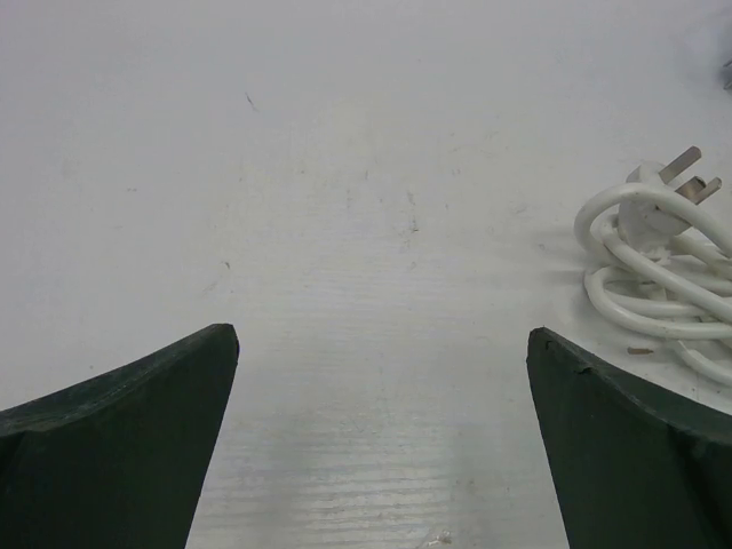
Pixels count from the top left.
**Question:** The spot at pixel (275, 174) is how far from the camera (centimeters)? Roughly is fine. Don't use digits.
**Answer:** twenty-eight centimetres

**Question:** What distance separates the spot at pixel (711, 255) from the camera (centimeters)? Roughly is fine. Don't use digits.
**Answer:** twenty-two centimetres

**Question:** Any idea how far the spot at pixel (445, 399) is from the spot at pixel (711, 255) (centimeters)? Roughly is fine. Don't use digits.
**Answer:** fourteen centimetres

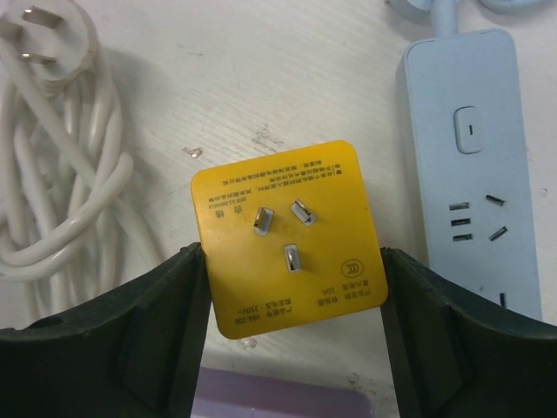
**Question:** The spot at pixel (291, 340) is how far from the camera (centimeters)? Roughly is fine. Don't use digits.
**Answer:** nineteen centimetres

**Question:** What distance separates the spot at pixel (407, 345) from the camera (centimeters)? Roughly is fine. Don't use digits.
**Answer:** ten centimetres

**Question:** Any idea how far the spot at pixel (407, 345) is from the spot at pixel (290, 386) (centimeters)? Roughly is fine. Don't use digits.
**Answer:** ten centimetres

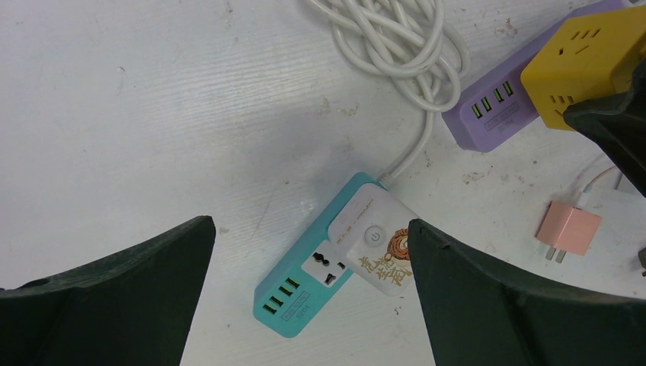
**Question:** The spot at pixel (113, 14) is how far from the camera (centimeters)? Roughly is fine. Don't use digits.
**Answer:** twenty-five centimetres

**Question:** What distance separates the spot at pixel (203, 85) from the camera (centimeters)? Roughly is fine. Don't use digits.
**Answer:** twenty-seven centimetres

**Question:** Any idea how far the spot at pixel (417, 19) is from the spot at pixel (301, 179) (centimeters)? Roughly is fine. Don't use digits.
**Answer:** seventeen centimetres

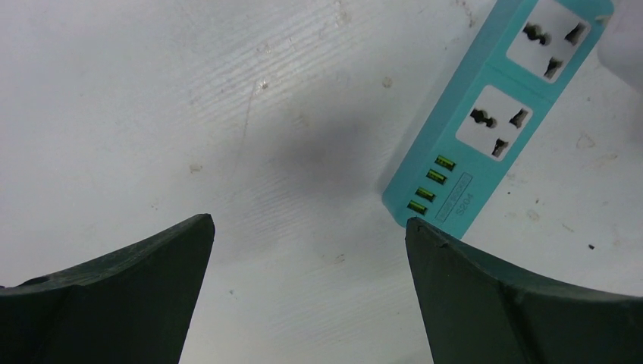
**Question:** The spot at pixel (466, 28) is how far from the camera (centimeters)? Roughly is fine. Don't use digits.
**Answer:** twenty centimetres

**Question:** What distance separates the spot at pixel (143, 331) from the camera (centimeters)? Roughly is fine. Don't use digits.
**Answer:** nine centimetres

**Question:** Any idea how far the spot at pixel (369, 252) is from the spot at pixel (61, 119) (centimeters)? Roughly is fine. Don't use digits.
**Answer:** twenty-three centimetres

